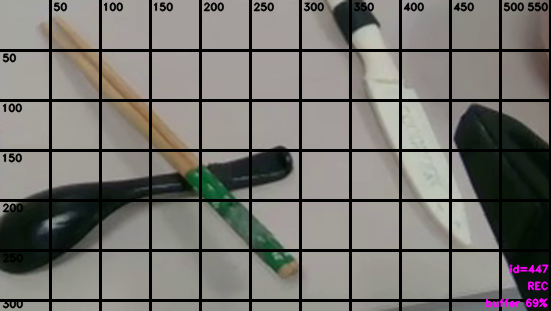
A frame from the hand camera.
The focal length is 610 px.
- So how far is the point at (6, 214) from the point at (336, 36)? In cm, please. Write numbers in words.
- twenty-four centimetres
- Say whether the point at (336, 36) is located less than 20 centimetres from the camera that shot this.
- no
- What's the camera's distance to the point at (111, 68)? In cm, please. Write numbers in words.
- thirty-eight centimetres
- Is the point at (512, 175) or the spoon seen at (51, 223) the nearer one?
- the point at (512, 175)
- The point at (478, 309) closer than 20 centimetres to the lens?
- no
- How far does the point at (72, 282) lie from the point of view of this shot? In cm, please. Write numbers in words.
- twenty-nine centimetres
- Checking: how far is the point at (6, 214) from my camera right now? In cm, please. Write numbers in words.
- twenty-nine centimetres
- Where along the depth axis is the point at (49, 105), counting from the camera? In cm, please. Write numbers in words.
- thirty-six centimetres
